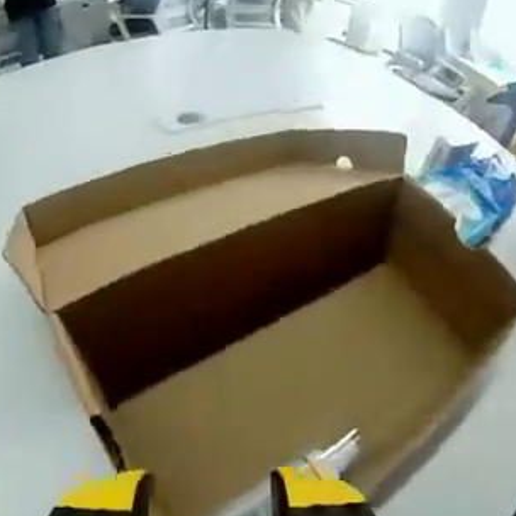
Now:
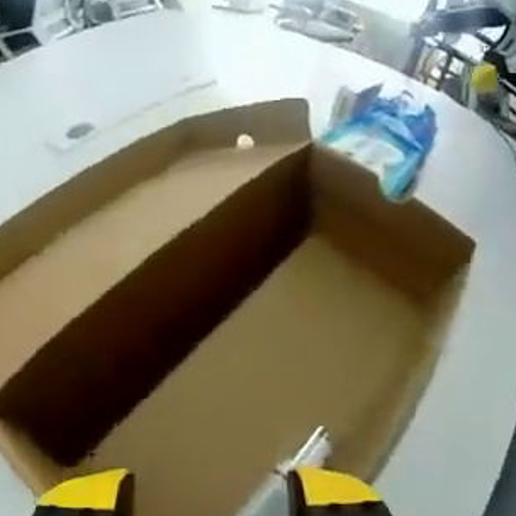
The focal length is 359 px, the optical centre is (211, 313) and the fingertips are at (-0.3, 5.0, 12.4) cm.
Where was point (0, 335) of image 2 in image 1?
[75, 266]
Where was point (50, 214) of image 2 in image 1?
[151, 179]
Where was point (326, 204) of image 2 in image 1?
[405, 235]
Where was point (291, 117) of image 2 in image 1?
[389, 149]
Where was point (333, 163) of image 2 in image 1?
[419, 201]
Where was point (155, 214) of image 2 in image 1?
[252, 201]
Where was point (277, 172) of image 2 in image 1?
[368, 194]
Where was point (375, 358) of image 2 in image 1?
[417, 383]
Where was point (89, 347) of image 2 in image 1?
[166, 294]
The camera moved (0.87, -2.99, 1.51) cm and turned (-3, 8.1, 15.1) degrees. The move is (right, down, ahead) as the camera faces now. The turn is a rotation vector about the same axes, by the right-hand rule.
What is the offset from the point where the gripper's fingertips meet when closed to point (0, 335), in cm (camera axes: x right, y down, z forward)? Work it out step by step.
Same point in image 1: (75, 266)
Lens distortion: too large to triangulate
Depth by eye ≈ 18.6 cm
Right of the camera ≈ -12.5 cm
Down from the camera ≈ 1.3 cm
Offset = (right, down, depth) - fingertips = (-12.5, 1.3, 18.6) - (-0.3, 5.0, 12.4) = (-12.2, -3.7, 6.2) cm
Between the fingers? no
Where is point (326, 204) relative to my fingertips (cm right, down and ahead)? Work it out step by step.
Same point in image 1: (405, 235)
Lens distortion: too large to triangulate
Depth by eye ≈ 28.4 cm
Right of the camera ≈ 9.8 cm
Down from the camera ≈ -9.3 cm
Offset = (right, down, depth) - fingertips = (9.8, -9.3, 28.4) - (-0.3, 5.0, 12.4) = (10.1, -14.3, 16.0) cm
Between the fingers? no
